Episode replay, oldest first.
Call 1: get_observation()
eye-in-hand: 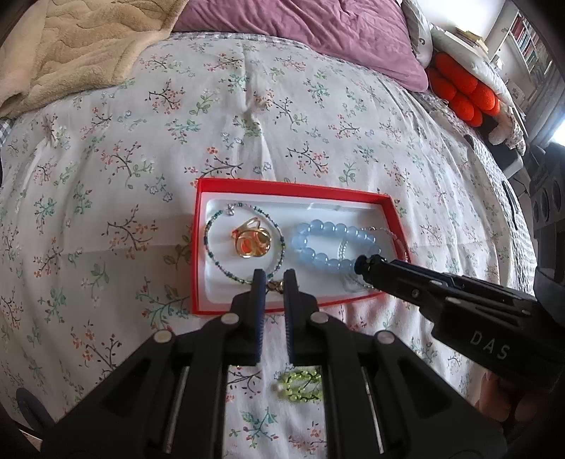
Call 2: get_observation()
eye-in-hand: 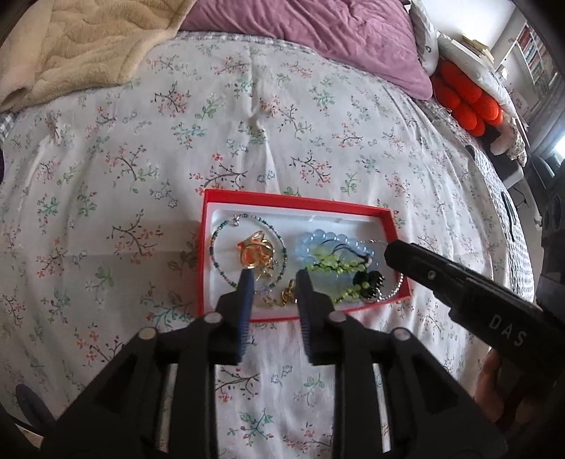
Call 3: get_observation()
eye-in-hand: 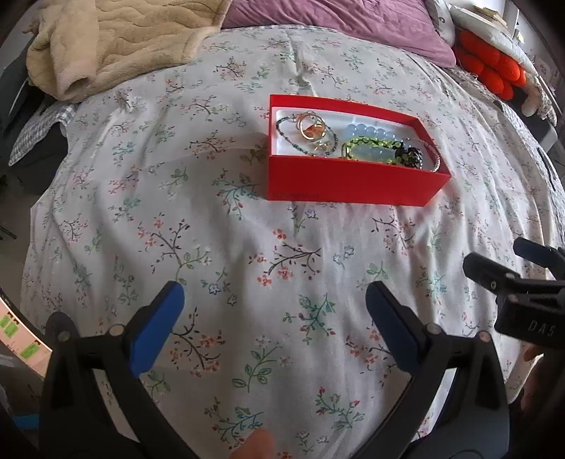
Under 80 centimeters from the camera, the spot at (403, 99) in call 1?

Yes.

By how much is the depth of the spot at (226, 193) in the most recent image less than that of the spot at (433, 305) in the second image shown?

3.0 centimeters.

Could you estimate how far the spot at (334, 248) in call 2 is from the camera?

17.8 centimeters.

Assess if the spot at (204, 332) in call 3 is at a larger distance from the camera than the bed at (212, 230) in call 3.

No.

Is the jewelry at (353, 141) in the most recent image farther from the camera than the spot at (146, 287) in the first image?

Yes.

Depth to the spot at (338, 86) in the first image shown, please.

31.2 centimeters.

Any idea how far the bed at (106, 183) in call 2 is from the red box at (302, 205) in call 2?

20.6 centimeters.

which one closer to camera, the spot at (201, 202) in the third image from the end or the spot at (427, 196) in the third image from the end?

The spot at (201, 202) in the third image from the end.

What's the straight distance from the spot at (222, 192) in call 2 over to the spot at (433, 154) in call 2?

47.2 centimeters.

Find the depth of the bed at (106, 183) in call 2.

18.1 centimeters.

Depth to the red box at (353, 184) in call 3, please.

17.6 centimeters.

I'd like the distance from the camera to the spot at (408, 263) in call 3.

17.5 centimeters.

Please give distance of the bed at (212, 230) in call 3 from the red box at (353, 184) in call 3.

12.9 centimeters.

